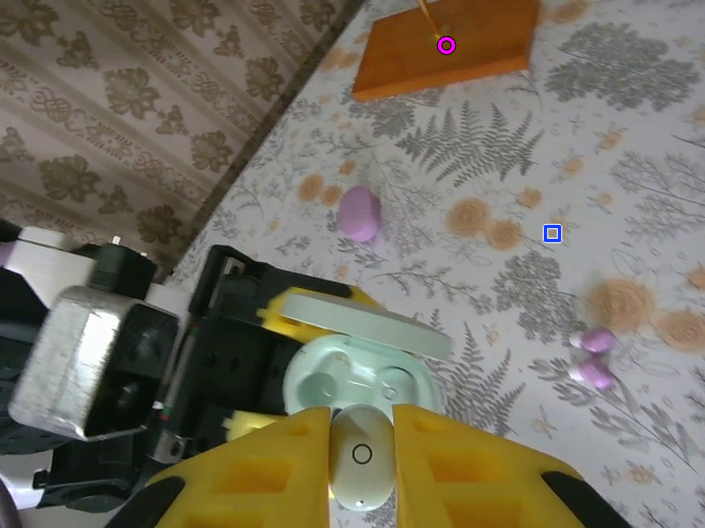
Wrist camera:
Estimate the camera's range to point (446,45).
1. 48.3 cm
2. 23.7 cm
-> 1
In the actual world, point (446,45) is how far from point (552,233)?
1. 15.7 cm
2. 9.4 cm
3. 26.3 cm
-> 3
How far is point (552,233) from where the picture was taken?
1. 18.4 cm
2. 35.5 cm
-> 2
